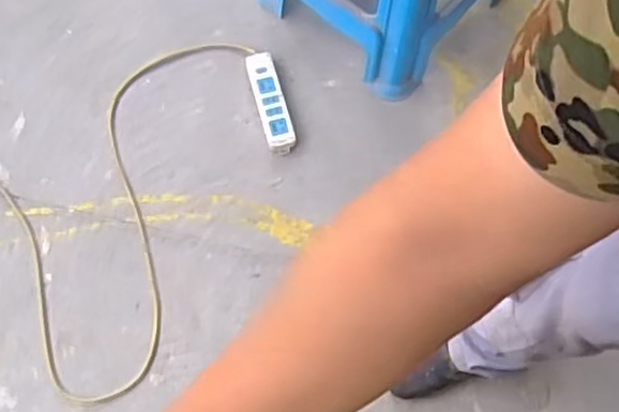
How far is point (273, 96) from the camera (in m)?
1.38
